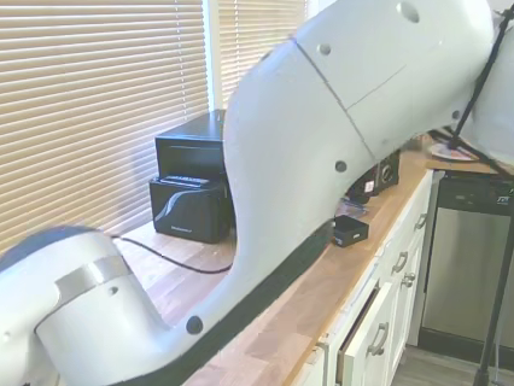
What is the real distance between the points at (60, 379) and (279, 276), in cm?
34.5
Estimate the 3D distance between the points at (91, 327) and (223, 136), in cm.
17.6
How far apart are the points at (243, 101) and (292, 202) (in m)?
0.073
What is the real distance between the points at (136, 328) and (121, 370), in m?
0.035
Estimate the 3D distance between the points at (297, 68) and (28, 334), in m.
0.284
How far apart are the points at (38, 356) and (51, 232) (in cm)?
10.8
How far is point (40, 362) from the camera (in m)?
0.420
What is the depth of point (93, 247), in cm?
39.1
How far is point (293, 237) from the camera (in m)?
0.321
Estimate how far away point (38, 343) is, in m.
0.406
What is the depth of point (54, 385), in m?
0.549
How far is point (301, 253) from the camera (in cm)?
32.6
